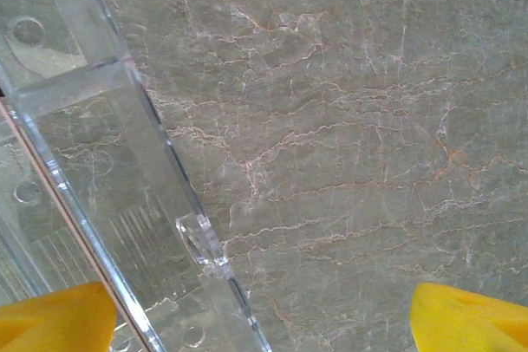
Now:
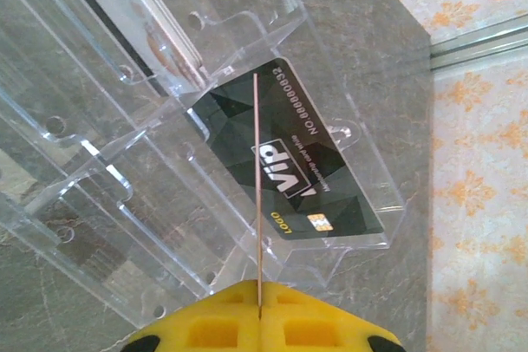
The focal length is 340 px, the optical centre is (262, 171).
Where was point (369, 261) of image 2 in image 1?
[499, 224]
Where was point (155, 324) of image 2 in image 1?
on the gripper
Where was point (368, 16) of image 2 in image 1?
out of view
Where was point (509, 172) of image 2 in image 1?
out of view
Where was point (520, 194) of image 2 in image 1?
out of view
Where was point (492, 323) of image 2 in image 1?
out of view
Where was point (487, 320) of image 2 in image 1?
out of view
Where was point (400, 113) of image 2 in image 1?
out of view
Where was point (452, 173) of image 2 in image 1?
out of view
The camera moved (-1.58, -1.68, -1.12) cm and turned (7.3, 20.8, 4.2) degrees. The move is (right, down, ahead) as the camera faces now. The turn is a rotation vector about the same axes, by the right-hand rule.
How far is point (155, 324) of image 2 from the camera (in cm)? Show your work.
In image 1: it moves with the camera, so can't triangulate
Estimated depth ≈ 6.8 cm
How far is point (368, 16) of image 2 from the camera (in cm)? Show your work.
In image 1: out of view, so can't triangulate
Estimated depth ≈ 35.1 cm
